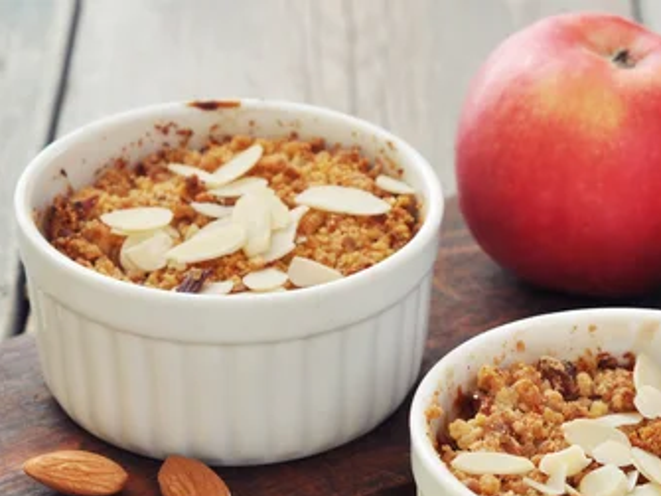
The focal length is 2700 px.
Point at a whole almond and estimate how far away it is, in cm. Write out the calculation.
Location: (77, 473)
Opposite edges: (22, 465), (127, 481)
Apparent size = sqrt((127 - 22)**2 + (481 - 465)**2) = 106 px
True size ~ 2.4 cm
Depth = focal length * true size / apparent size = 2700 * 2.4 / 106 = 61.1 cm
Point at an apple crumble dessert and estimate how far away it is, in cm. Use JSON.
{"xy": [638, 453], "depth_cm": 59.2}
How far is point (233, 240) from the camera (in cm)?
63.6
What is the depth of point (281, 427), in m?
0.63
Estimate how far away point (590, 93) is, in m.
0.68
